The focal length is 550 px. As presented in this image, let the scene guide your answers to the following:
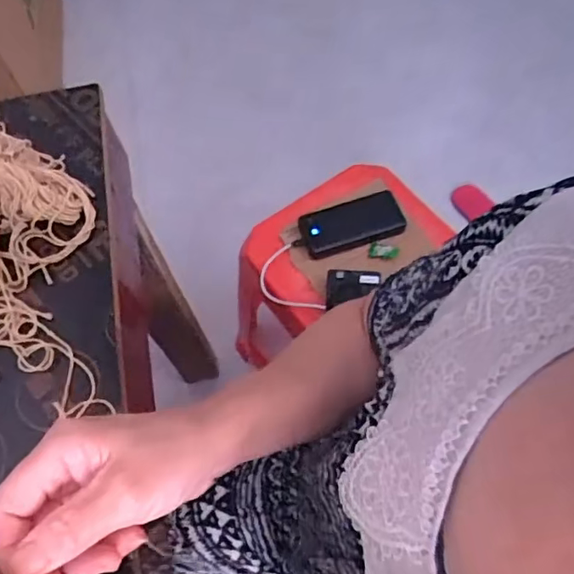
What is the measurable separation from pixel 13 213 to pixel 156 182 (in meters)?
1.416

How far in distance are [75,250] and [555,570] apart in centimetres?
40.8

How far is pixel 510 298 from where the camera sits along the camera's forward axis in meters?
0.263

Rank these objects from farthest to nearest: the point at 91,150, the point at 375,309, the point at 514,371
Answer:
the point at 91,150, the point at 375,309, the point at 514,371

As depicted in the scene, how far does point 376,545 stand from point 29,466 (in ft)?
0.598

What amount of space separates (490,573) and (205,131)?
1.875 metres

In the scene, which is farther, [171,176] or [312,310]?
[171,176]

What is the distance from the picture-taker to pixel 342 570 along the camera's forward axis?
34.1 centimetres

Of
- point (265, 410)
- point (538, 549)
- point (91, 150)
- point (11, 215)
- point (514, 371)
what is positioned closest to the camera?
point (538, 549)

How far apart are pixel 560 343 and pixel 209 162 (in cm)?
182.7

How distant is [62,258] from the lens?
0.468m

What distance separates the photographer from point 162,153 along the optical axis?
1854 mm

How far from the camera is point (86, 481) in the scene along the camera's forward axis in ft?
0.900

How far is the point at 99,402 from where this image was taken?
16.20 inches

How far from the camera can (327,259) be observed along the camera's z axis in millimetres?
829

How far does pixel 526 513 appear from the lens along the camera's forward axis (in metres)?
0.223

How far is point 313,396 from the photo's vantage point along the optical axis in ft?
1.238

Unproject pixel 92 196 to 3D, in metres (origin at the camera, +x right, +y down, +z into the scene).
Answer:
(-0.177, -0.083, 0.503)

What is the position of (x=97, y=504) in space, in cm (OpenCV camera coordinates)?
(-8.9, 10.2, 25.9)

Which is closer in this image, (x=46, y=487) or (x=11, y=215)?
(x=46, y=487)

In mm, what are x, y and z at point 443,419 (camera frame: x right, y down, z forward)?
(77, 66, 272)

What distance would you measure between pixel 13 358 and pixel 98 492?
8.45 inches

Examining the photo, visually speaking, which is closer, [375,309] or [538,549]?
[538,549]
